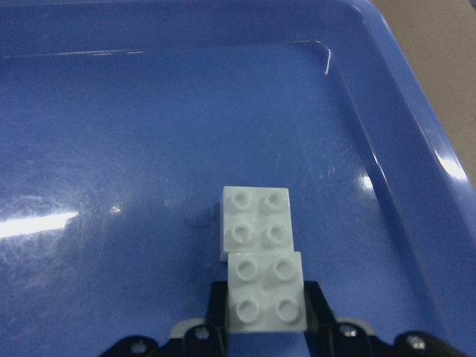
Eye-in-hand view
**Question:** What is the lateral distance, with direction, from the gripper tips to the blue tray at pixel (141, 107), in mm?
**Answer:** 69 left

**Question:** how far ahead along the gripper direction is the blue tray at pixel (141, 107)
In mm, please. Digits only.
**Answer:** 50

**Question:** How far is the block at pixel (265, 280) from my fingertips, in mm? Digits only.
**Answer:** 23

